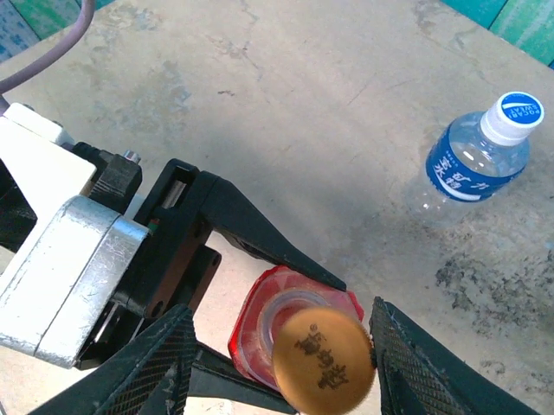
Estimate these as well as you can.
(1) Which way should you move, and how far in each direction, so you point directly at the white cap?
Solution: right 6.0 in and up 1.0 in
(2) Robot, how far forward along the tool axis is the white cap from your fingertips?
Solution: 6.0 in
